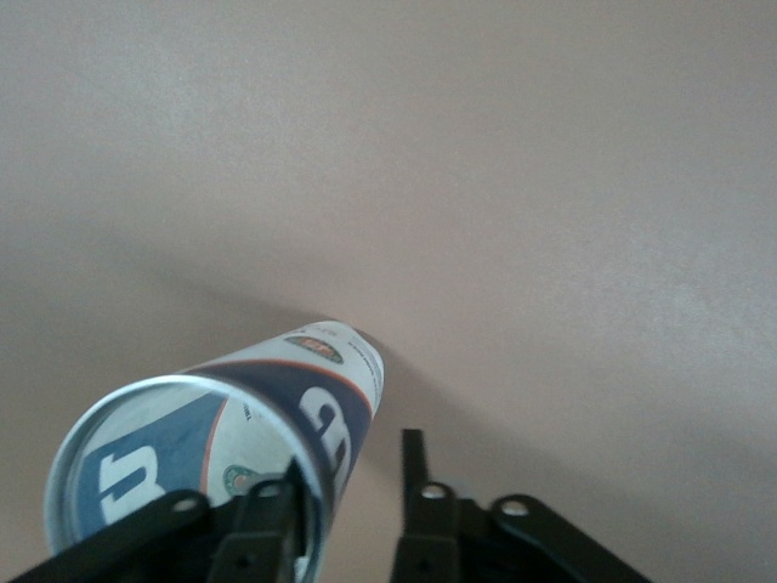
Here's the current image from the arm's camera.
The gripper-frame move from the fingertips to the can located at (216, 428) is 6.5 cm to the left, 0.3 cm up and 3.7 cm forward.
